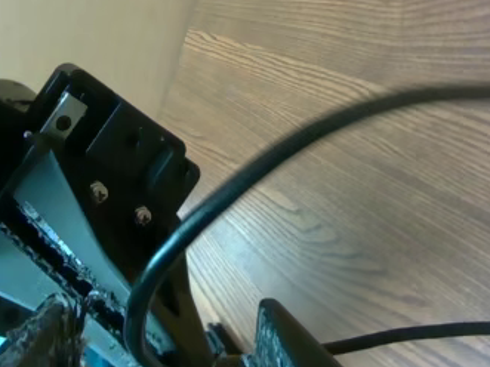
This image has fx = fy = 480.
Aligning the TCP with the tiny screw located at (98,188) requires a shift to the left.
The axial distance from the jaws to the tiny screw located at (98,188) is 68 millimeters.
